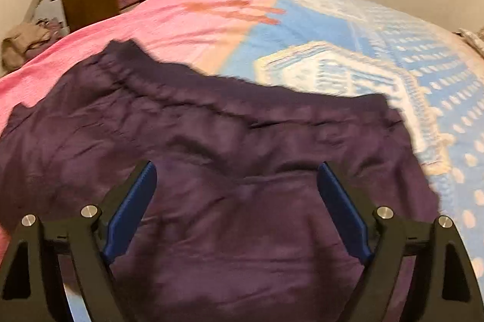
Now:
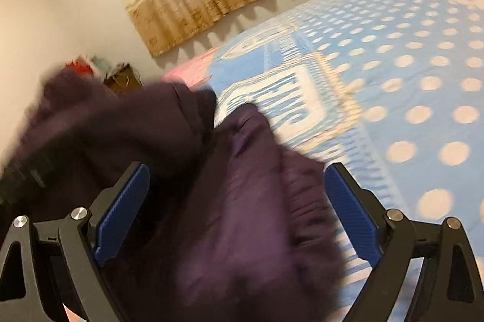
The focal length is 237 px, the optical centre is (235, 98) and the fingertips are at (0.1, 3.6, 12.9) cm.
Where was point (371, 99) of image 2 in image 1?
[456, 160]
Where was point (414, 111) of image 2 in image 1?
[478, 193]
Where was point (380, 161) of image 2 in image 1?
[458, 218]
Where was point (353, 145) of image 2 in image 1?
[445, 192]
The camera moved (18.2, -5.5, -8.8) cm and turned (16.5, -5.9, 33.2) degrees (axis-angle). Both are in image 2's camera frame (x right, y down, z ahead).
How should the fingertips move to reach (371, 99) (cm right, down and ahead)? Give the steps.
Match in image 1: (456, 160)
Lens distortion: too large to triangulate
Depth by eye ≈ 26.3 cm
Right of the camera ≈ 17.2 cm
Down from the camera ≈ 0.1 cm
From the fingertips = (right, down, depth) − fingertips = (17.2, 0.1, 26.3) − (0.1, 3.6, 12.9) = (17.1, -3.5, 13.4) cm
If I closed now, would that point be between the fingertips? no
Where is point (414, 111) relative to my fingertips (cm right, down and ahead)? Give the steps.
Match in image 1: (478, 193)
Lens distortion: too large to triangulate
Depth by eye ≈ 20.3 cm
Right of the camera ≈ 19.5 cm
Down from the camera ≈ 1.5 cm
From the fingertips = (right, down, depth) − fingertips = (19.5, 1.5, 20.3) − (0.1, 3.6, 12.9) = (19.4, -2.1, 7.4) cm
If I closed now, would that point be between the fingertips? no
